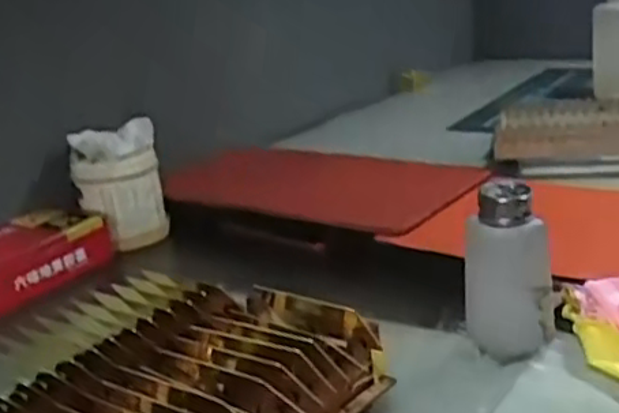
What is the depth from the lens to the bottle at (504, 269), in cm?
59.4
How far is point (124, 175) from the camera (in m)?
0.872
